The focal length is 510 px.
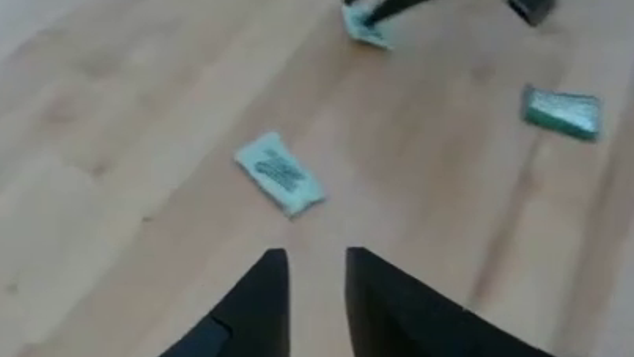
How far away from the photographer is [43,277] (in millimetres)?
283

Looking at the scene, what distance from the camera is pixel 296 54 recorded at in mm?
406

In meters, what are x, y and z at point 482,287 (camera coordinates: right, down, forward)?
(0.096, 0.064, 0.311)

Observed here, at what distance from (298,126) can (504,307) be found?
17.5 cm

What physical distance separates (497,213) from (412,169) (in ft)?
0.198

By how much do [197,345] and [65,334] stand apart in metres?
0.245

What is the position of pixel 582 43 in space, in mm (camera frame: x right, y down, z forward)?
(220, -113, 446)

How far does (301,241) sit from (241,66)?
15.7 centimetres

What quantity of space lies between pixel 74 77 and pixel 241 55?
0.425 ft

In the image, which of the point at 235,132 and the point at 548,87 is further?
the point at 548,87

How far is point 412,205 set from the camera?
33.8 centimetres

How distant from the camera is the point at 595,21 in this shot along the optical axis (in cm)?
46.4

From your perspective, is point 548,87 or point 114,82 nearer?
point 114,82

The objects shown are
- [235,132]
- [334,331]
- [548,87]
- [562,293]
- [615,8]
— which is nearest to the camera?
[334,331]

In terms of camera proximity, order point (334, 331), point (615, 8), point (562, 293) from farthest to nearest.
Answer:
point (615, 8)
point (562, 293)
point (334, 331)

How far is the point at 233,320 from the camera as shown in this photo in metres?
0.072

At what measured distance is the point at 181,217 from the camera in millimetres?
315

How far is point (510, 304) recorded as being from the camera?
306 mm

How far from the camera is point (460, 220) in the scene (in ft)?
1.098

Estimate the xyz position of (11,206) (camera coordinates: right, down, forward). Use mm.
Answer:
(-195, 18, 306)

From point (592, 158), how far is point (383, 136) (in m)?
0.147

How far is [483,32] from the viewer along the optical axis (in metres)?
0.442

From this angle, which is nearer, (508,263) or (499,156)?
(508,263)
